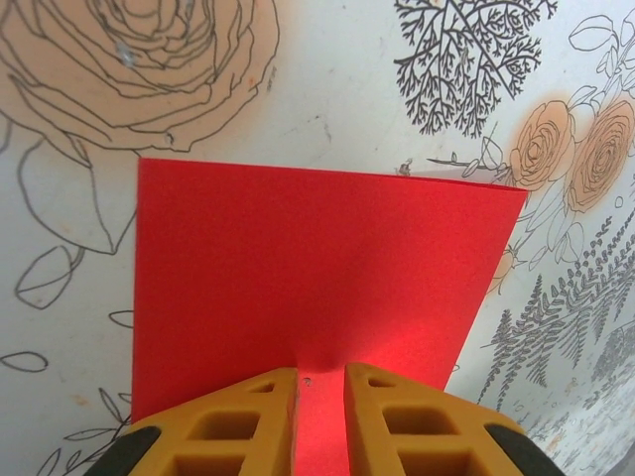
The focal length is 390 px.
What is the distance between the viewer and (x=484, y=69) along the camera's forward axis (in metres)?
0.086

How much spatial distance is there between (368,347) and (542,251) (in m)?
0.080

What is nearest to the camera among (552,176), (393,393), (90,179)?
(90,179)

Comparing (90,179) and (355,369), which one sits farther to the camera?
(355,369)

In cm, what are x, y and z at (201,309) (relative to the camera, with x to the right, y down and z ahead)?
(-2.0, 1.3, 7.1)

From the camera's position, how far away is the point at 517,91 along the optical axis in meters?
0.095

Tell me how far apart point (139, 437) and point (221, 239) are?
34mm

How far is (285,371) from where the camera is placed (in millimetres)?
86

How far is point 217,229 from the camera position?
0.219 ft

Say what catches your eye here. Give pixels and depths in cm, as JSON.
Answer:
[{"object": "red sheet", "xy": [317, 269], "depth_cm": 8.1}]

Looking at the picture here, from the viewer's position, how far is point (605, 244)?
0.549ft

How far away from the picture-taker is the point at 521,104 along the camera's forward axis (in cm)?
9.7

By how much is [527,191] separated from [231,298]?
90 millimetres

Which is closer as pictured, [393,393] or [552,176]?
[393,393]

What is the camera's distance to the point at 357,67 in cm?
6.9

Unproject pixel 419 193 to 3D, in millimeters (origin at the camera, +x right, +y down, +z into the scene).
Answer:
(24, -10, 88)

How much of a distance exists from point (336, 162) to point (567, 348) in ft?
0.620

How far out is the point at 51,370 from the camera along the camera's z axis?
0.062 metres
